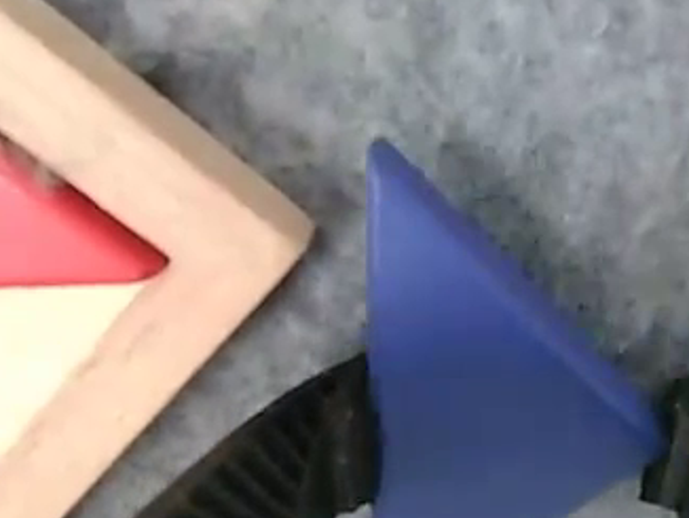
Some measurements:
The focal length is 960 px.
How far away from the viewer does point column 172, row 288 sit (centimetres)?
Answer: Around 12.0 centimetres.
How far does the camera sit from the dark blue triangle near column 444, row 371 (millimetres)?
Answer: That's 115 millimetres.
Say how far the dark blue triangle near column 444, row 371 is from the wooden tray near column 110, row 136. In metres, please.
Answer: Somewhere around 0.047 metres.
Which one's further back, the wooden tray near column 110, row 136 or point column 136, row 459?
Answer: Point column 136, row 459 is farther.
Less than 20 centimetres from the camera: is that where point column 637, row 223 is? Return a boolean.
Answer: true
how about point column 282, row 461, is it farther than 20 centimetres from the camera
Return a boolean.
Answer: false
